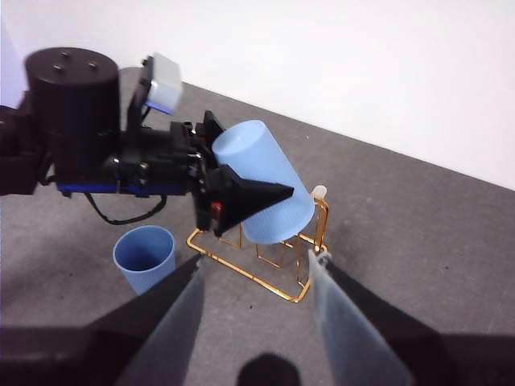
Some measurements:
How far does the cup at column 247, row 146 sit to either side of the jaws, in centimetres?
Maybe 1.4 cm to the left.
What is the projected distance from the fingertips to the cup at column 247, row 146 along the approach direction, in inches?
That'd be 8.0 in.
